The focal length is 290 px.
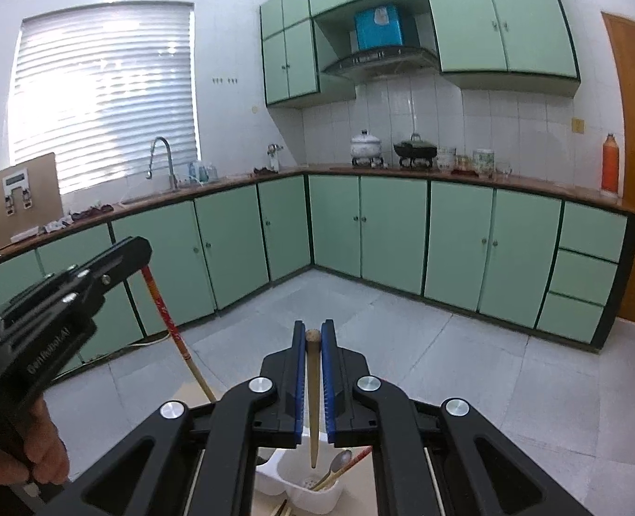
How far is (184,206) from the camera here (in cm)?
140.0

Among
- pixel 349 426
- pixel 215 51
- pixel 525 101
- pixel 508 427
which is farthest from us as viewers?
pixel 215 51

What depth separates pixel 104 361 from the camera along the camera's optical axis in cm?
122.4

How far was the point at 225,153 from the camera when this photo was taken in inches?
81.99

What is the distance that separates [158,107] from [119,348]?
1610mm

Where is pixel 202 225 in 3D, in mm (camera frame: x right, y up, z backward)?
(-639, 179, -1507)

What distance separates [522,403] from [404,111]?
1.984 meters

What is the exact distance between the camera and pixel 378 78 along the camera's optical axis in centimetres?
189.7

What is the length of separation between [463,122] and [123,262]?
6.722ft

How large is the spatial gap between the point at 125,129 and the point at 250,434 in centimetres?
210.5

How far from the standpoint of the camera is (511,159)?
1.453m

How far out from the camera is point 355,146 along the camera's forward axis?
1882mm

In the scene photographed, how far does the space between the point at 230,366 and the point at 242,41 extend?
245.5cm

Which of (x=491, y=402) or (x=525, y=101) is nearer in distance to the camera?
(x=491, y=402)

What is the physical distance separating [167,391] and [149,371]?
0.204m

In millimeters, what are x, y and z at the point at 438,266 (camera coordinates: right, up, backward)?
(692, -52, -1540)

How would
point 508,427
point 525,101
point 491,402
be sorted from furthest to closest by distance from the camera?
point 525,101 → point 491,402 → point 508,427

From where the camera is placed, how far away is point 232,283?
1.735 meters

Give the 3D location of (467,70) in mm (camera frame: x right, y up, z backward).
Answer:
(782, 966, -1097)

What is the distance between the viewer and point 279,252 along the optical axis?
6.591 feet

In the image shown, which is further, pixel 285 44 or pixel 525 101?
pixel 285 44

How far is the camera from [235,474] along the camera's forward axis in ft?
0.144

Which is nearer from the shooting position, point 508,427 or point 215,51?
point 508,427
